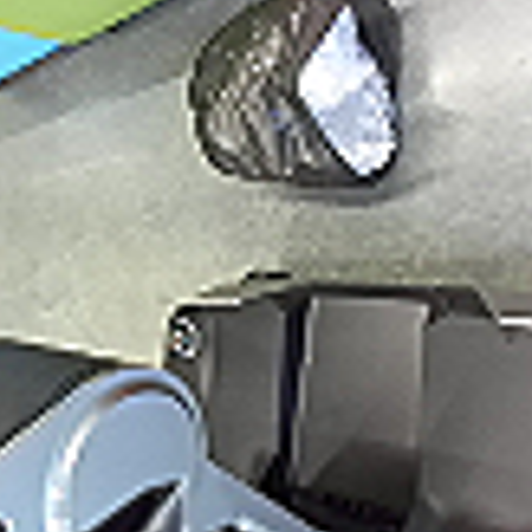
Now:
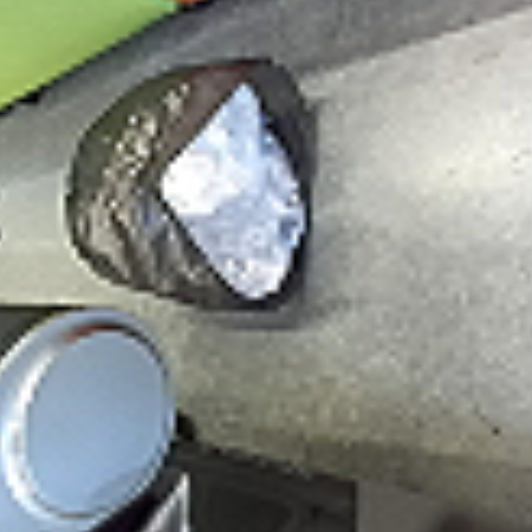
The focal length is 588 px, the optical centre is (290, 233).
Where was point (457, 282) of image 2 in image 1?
[528, 149]
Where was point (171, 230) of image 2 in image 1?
[297, 125]
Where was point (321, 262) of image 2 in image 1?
[409, 145]
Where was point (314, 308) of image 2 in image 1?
[405, 183]
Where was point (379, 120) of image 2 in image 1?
[456, 23]
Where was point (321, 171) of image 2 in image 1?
[405, 70]
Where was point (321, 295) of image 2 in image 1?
[410, 172]
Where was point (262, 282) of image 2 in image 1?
[371, 160]
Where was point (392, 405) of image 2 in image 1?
[475, 249]
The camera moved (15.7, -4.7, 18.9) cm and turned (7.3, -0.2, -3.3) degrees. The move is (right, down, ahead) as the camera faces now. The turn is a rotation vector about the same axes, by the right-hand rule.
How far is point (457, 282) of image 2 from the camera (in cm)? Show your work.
In image 1: (528, 149)
Lens distortion: small
Corrected for the turn = (528, 149) rotated by (-7.3, 0.2, 3.3) degrees = (531, 238)
Shift in x = 531 - 457 = 74 px
Pixels from centre = 531 - 290 = 241 px
Depth = (focal length * move right - pixels from centre * move ahead) / shift = (588 * 15.7 - 241 * 18.9) / 74 = (9231.6 - 4554.9) / 74 = 4676.7 / 74 = 63.2 cm
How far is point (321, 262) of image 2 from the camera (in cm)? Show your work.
In image 1: (409, 145)
Lens distortion: small
Corrected for the turn = (409, 145) rotated by (-7.3, 0.2, 3.3) degrees = (413, 227)
Shift in x = 413 - 321 = 92 px
Pixels from centre = 413 - 290 = 123 px
Depth = (focal length * move right - pixels from centre * move ahead) / shift = (588 * 15.7 - 123 * 18.9) / 92 = (9231.6 - 2324.7) / 92 = 6906.9 / 92 = 75.1 cm
